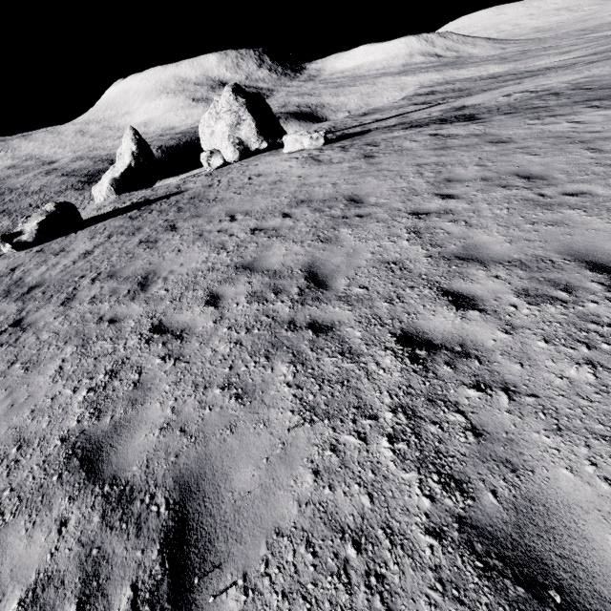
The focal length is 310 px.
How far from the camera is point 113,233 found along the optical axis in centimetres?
1167

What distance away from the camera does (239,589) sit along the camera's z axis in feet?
7.25

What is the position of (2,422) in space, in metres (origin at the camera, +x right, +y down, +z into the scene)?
(-4.12, 1.59, 4.15)

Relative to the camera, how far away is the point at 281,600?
6.95 feet

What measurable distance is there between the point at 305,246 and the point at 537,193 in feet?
16.3

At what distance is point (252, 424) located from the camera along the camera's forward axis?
331 cm

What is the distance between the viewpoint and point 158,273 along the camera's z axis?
7305mm

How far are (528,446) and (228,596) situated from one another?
2.62 metres

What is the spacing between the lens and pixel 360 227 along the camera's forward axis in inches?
271

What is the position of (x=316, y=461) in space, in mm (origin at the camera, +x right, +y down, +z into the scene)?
(102, 1455, 2848)

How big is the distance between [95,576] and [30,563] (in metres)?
0.71

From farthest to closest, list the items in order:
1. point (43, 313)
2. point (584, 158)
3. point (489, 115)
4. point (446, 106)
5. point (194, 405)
point (446, 106) > point (489, 115) > point (584, 158) > point (43, 313) > point (194, 405)

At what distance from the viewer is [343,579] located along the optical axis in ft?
7.02

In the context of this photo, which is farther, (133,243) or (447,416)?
(133,243)

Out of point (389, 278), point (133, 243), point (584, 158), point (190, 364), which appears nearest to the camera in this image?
point (190, 364)

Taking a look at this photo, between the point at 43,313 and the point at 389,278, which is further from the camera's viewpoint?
the point at 43,313

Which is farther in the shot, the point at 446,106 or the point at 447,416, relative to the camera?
the point at 446,106

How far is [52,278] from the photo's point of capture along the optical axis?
876cm

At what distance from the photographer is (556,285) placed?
4.03 metres

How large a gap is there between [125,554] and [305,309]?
3.39 meters

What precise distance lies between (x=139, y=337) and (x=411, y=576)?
486 centimetres

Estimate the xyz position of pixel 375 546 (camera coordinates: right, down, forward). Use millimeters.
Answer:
(518, 1778, 2254)

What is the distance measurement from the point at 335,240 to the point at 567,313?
13.7 feet
